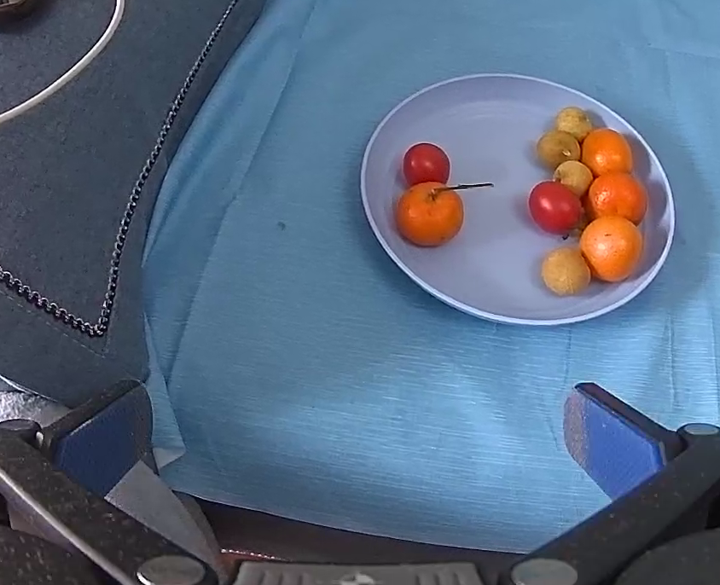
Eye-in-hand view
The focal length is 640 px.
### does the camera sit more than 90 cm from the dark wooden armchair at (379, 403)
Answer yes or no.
I don't see a dark wooden armchair.

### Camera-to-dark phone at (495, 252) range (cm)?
I don't see any dark phone in this image.

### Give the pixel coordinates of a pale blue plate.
(469, 109)

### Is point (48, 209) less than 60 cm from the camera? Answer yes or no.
Yes

